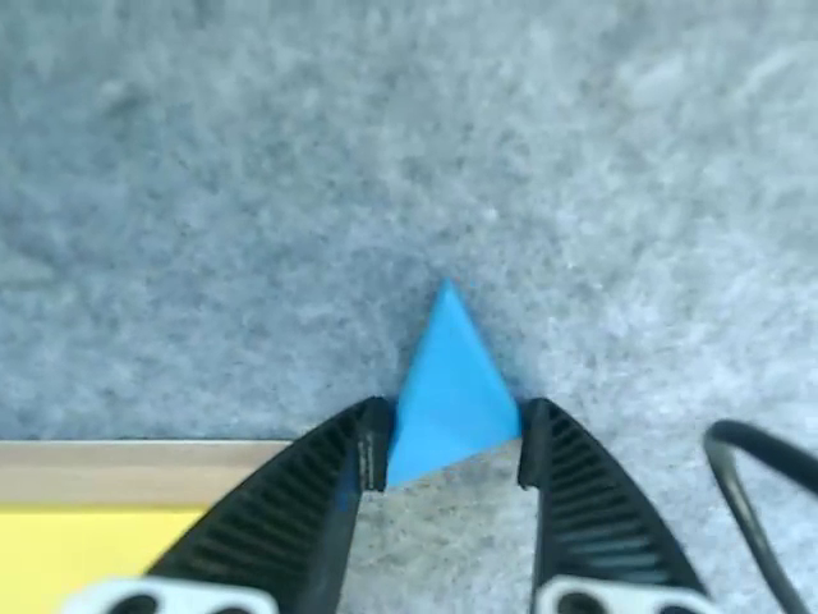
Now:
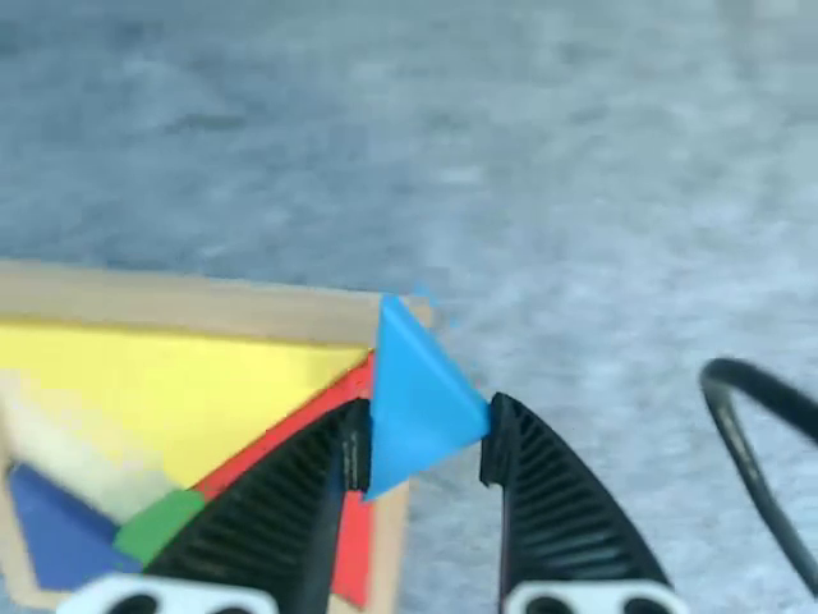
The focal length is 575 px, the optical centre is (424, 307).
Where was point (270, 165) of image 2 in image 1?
[100, 319]
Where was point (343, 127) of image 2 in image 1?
[171, 273]
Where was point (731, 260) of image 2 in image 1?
[648, 371]
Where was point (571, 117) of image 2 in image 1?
[427, 238]
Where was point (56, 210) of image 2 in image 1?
out of view
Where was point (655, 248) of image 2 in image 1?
[555, 366]
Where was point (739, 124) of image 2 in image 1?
[625, 227]
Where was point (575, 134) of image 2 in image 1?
[435, 256]
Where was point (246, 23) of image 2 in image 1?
[38, 178]
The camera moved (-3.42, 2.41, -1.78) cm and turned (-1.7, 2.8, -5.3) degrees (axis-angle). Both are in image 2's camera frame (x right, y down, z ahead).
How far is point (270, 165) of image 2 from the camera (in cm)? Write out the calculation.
In image 1: (100, 319)
Lens distortion: small
With the camera's turn undone = (100, 319) rotated by (1.7, -2.8, 5.3) degrees = (63, 270)
Parallax in x = 63 − 270 = -207 px
Pixels from centre = 63 − 424 = -361 px
Depth = (focal length × move right − pixels from centre × move ahead) ÷ parallax = (575 × (-3.42) − (-361) × (-1.78)) ÷ (-207) = (-1966.5 − 642.58) ÷ (-207) = -2609.08 ÷ (-207) = 12.6 cm
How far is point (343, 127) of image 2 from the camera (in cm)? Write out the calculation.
In image 1: (171, 273)
Lens distortion: small
With the camera's turn undone = (171, 273) rotated by (1.7, -2.8, 5.3) degrees = (141, 230)
Parallax in x = 141 − 343 = -202 px
Pixels from centre = 141 − 424 = -283 px
Depth = (focal length × move right − pixels from centre × move ahead) ÷ parallax = (575 × (-3.42) − (-283) × (-1.78)) ÷ (-202) = (-1966.5 − 503.74) ÷ (-202) = -2470.24 ÷ (-202) = 12.2 cm
